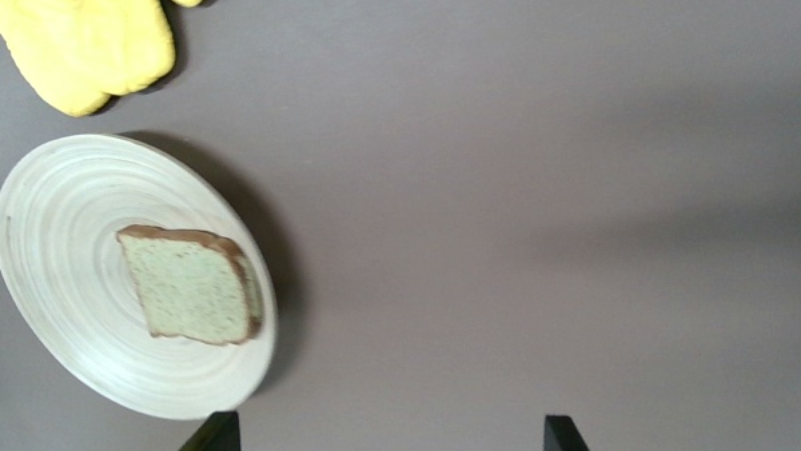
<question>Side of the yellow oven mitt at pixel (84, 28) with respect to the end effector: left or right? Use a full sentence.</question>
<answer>The side of the gripper that the yellow oven mitt at pixel (84, 28) is on is the left.</answer>
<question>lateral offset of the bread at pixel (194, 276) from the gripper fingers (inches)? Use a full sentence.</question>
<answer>The left/right displacement of the bread at pixel (194, 276) relative to the tool tip is 7.8 inches left.</answer>
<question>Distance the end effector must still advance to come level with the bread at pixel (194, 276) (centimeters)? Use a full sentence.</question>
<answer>The fingertips would come level with the bread at pixel (194, 276) after a forward move of 29.7 centimeters.</answer>
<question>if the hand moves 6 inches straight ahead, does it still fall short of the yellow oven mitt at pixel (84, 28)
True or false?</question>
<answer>True.</answer>
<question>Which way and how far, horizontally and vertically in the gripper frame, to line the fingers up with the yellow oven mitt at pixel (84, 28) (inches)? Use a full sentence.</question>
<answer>To line the gripper up with the yellow oven mitt at pixel (84, 28) in its own frame, it should move 10.4 inches left and 7.8 inches up.</answer>
